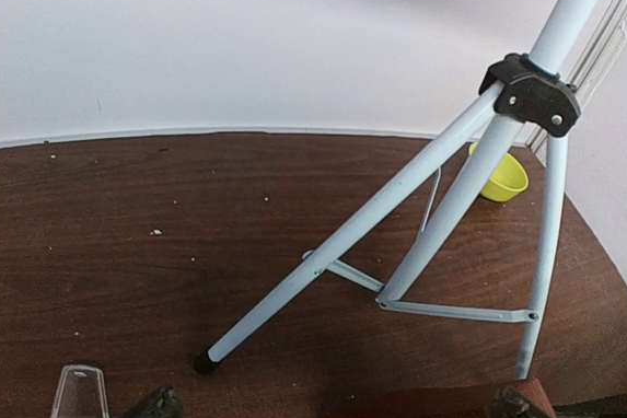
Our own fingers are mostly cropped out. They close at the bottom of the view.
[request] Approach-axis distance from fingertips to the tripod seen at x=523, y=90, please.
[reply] Approx. 117 millimetres.
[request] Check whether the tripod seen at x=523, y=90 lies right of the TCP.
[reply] yes
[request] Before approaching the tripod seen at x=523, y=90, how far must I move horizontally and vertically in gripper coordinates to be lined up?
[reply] Right: 97 millimetres, up: 81 millimetres.
